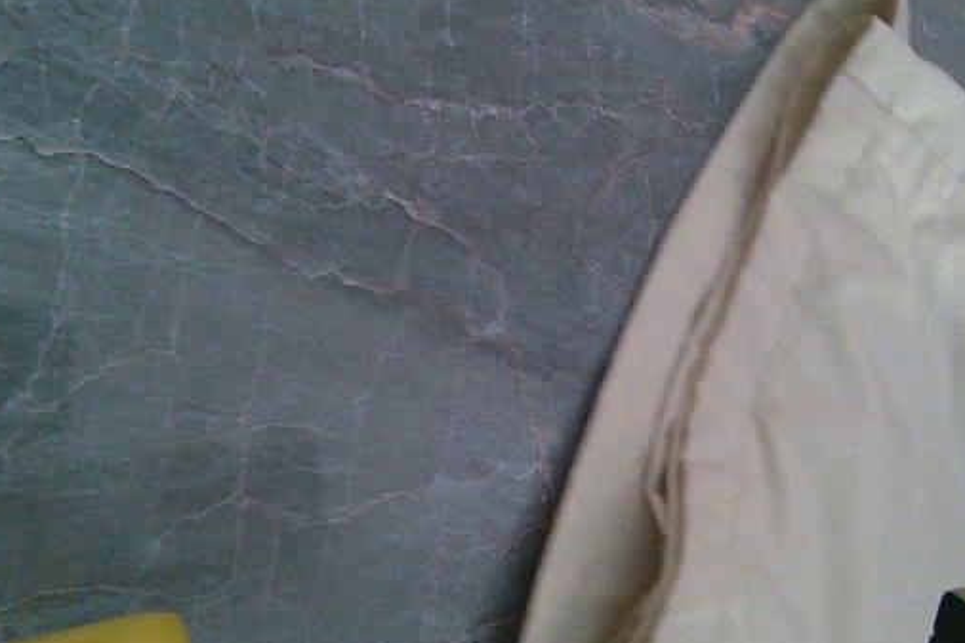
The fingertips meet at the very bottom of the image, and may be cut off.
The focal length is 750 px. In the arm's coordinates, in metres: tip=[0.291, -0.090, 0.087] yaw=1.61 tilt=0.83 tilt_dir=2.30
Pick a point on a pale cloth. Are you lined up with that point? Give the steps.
Pale cloth: pixel (868, 407)
Where the gripper would land, going straight down: (319, 536)
Offset right in the picture: about 0.181 m
Offset up in the picture: about 0.021 m
Picture right, in the arm's axes = (cos(yaw), sin(yaw)) = (cos(1.61), sin(1.61)) = (-0.039, 0.999)
Picture up, in the arm's axes = (-sin(yaw), cos(yaw)) = (-0.999, -0.039)
Move = offset right * picture right + offset up * picture up = 0.181 * (-0.039, 0.999) + 0.021 * (-0.999, -0.039) = (-0.028, 0.180) m
Target = tip + move = (0.291, -0.090) + (-0.028, 0.180) = (0.263, 0.090) m
Length of the move = sqrt((-0.028)^2 + 0.180^2) = 0.182 m
Lined up (within 0.02 m)? 0.182 >= 0.02, so no
